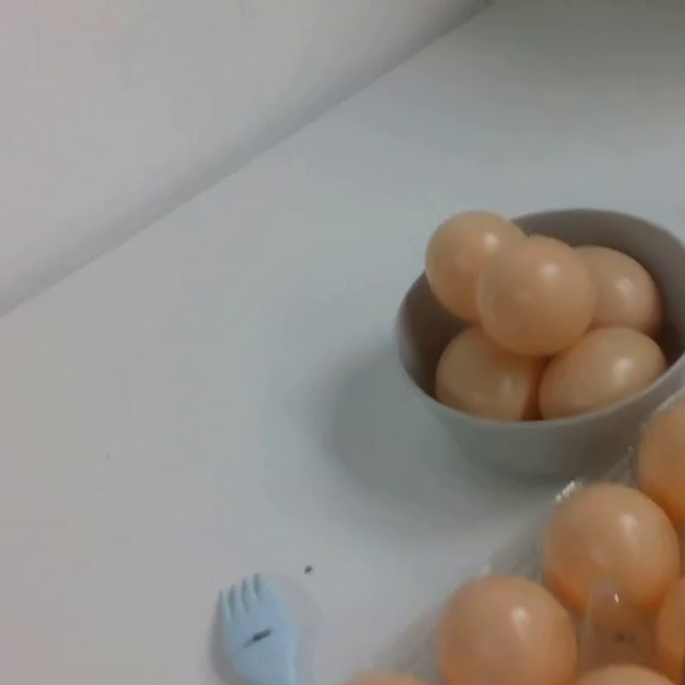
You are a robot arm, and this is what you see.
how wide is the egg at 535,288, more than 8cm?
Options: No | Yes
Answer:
No
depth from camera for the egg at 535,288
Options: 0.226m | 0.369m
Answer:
0.369m
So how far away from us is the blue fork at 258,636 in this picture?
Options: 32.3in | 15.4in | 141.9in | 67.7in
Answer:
15.4in
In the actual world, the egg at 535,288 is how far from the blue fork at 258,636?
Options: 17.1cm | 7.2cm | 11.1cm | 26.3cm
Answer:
17.1cm
